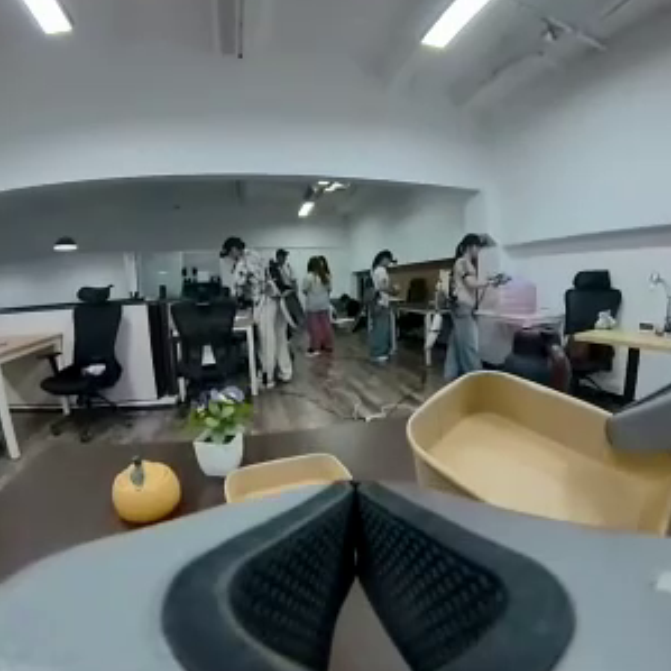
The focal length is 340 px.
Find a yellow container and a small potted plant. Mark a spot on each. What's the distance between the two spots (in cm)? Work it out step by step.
Yellow container: at (274, 476), depth ≈ 48.8 cm
Small potted plant: at (221, 416), depth ≈ 52.8 cm
Offset across the image ≈ 12.8 cm
Depth offset = 52.8 − 48.8 = 4.0 cm
Straight-line distance = √(offset across the image² + depth offset²) = √(12.8² + 4.0²) = 13.4 cm
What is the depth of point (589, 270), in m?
2.693
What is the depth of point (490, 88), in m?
2.997
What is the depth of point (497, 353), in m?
3.803
